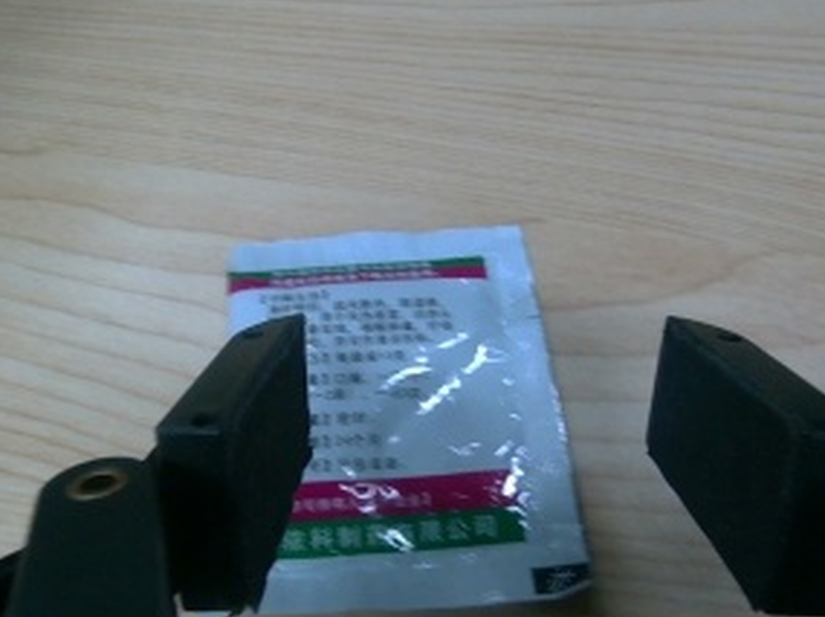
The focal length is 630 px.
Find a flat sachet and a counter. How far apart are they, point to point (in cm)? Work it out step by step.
Flat sachet: at (415, 424), depth ≈ 12.7 cm
Counter: at (678, 163), depth ≈ 15.9 cm
Offset in the image plane ≈ 9.0 cm
Depth offset = 15.9 - 12.7 = 3.2 cm
Total distance = √(offset in the image plane² + depth offset²) = √(9.0² + 3.2²) = 9.6 cm
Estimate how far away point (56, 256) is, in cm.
15.7
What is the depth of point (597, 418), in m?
0.130
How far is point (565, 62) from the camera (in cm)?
17.7
